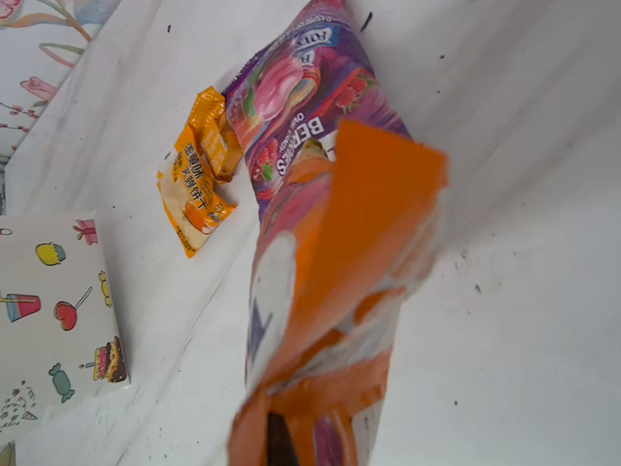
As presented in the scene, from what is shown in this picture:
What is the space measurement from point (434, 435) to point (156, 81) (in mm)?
420

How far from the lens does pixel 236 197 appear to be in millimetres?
342

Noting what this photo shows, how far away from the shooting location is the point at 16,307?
306 millimetres

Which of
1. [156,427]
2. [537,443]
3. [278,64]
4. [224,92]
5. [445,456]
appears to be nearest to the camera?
[537,443]

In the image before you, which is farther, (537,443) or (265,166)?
(265,166)

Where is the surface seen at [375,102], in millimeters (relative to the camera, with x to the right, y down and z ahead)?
(37, -74, 234)

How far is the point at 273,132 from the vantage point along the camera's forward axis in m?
0.276

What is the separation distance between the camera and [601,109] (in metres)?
0.203

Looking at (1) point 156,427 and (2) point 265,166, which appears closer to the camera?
(2) point 265,166

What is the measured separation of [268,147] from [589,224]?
0.191 metres

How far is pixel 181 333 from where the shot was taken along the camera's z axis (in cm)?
38.1

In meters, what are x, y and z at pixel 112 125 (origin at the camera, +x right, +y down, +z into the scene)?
(-0.274, -0.138, 0.482)

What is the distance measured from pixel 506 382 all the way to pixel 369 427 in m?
0.123

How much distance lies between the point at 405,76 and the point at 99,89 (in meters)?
0.453

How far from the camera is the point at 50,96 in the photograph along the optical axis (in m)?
0.660

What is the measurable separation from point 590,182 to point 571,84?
0.157 ft

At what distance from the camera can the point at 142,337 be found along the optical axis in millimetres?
421

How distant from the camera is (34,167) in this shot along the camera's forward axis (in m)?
0.644

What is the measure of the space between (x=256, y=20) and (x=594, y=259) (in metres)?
0.298

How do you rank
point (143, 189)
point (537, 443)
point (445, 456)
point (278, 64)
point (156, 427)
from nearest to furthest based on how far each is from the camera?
point (537, 443) < point (445, 456) < point (278, 64) < point (156, 427) < point (143, 189)

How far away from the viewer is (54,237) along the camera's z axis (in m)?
0.364

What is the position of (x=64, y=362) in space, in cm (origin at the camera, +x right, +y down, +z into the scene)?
(-24.2, 11.8, 34.4)

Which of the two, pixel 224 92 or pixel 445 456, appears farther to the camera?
pixel 224 92
